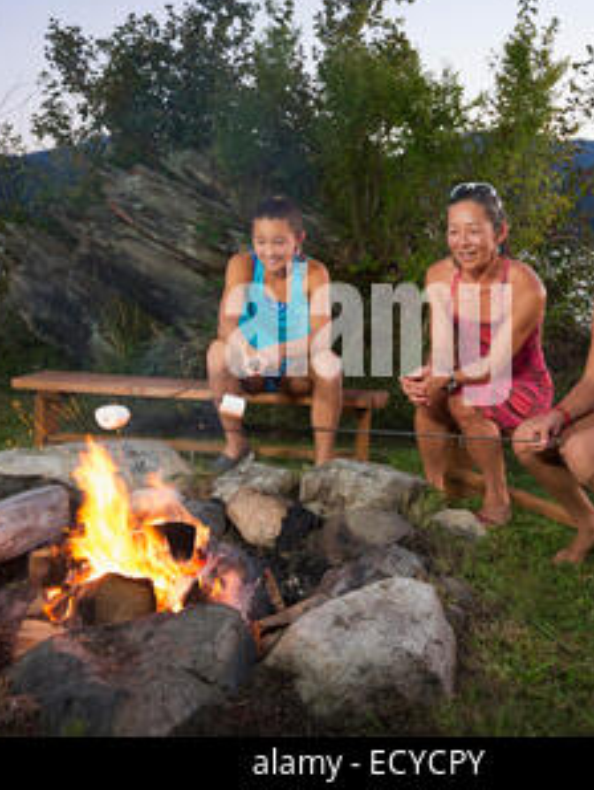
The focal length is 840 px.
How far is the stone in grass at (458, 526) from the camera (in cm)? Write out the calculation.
Edges: (438, 511), (486, 536)
Real size ≈ 28.8 cm
Size in pixels = √((486 − 438)² + (536 − 511)²) = 54 px
Depth = focal length × real size / size in pixels = 840 × 28.8 / 54 = 448.0 cm
